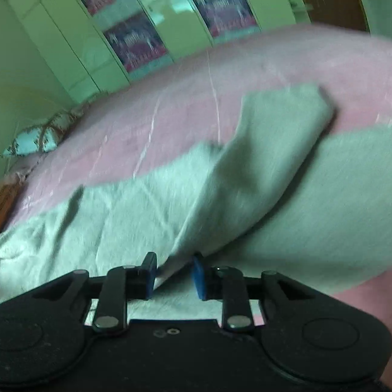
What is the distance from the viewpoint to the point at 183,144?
36.9 centimetres

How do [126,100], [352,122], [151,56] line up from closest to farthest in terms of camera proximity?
[352,122], [126,100], [151,56]

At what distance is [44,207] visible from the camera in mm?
441

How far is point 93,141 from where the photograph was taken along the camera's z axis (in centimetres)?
56.9

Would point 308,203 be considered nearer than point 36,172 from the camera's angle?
Yes

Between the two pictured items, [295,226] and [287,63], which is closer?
[295,226]

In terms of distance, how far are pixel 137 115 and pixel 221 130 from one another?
0.301m

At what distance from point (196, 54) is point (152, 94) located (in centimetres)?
46.4

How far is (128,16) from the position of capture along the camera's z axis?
1315 millimetres

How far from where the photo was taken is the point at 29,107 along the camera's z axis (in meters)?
1.217

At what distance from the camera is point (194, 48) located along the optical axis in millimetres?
1557

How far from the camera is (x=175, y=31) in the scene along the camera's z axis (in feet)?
4.762

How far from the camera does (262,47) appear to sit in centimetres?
65.7

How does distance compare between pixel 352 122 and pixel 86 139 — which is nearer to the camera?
pixel 352 122

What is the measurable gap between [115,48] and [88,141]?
1456 mm

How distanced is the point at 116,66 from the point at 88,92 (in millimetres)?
371

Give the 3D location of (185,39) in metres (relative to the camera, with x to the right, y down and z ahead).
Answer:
(-0.055, -1.264, 1.497)

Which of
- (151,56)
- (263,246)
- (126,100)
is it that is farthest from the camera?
(151,56)

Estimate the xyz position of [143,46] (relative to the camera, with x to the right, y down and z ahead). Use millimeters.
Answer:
(-401, -1233, 1528)

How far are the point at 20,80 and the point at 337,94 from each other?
187.3 centimetres

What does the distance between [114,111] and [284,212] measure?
0.702 metres

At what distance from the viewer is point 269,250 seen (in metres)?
0.165

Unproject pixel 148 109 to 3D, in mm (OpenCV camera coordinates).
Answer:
(-123, -233, 563)
